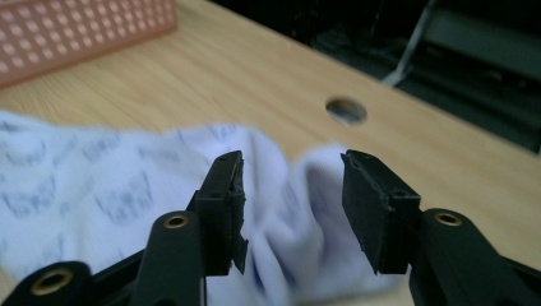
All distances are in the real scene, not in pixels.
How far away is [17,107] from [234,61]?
9.71 inches

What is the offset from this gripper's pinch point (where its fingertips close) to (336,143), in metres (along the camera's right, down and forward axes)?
(0.060, -0.016, 0.178)

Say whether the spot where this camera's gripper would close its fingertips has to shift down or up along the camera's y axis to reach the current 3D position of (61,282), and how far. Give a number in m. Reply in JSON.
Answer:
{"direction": "down", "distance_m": 0.019}

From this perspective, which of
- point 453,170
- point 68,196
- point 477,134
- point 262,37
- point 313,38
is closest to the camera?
point 68,196

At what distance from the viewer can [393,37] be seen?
182.6 centimetres

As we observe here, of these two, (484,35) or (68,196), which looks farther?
(484,35)

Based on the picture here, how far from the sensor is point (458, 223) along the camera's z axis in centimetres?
6.5

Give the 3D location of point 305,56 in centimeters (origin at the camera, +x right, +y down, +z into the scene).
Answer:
(5.2, -14.0, 40.4)

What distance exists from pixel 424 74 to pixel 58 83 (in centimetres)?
167.9

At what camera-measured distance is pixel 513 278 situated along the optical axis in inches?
1.95

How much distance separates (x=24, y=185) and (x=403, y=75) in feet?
5.401

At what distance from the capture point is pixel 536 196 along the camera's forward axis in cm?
26.3

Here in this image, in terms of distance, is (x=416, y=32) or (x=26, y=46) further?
(x=416, y=32)

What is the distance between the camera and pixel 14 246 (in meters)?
0.187

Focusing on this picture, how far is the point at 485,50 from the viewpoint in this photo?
47.84 inches

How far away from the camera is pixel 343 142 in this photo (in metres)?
0.292

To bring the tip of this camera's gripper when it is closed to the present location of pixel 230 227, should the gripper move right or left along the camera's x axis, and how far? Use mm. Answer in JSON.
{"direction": "left", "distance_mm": 19}

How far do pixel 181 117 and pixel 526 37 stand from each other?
144.4 cm

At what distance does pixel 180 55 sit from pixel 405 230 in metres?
0.379

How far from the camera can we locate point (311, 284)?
18.4 cm

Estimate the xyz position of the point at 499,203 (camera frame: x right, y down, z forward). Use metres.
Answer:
(0.212, 0.047, 0.254)

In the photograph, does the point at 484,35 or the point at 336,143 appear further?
the point at 484,35

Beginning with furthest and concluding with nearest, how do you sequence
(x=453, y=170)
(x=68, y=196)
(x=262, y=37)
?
(x=262, y=37) → (x=453, y=170) → (x=68, y=196)

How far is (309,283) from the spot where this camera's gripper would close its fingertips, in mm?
107

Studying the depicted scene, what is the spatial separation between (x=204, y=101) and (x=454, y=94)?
1534mm

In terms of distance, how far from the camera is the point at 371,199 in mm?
76

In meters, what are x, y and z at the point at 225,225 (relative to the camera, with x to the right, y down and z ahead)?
(-0.011, 0.019, 0.071)
